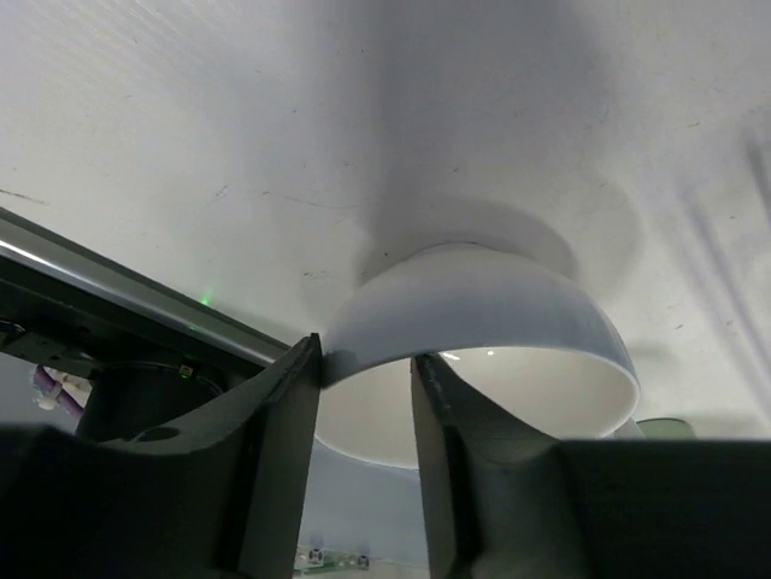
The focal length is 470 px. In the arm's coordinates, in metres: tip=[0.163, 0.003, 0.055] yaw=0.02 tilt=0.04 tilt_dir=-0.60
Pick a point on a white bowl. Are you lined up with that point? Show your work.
White bowl: pixel (515, 328)
Where the gripper would land: (365, 292)
Offset right in the picture ≈ 0.041 m
Offset up in the picture ≈ 0.021 m, after correcting for the viewing angle (in raw pixels, the point is below the landing spot)
Picture right, in the arm's axes = (cos(yaw), sin(yaw)) = (cos(0.02), sin(0.02)) = (1.000, 0.020)
Picture up, in the arm's axes = (-sin(yaw), cos(yaw)) = (-0.020, 1.000)
Move = offset right × picture right + offset up × picture up = 0.041 × (1.000, 0.020) + 0.021 × (-0.020, 1.000) = (0.041, 0.022) m
New position = tip + move = (0.163, 0.003) + (0.041, 0.022) = (0.204, 0.025) m
Length of the move = √(0.041² + 0.022²) = 0.047 m
Lined up (within 0.02 m)? 0.047 ≥ 0.02, so no
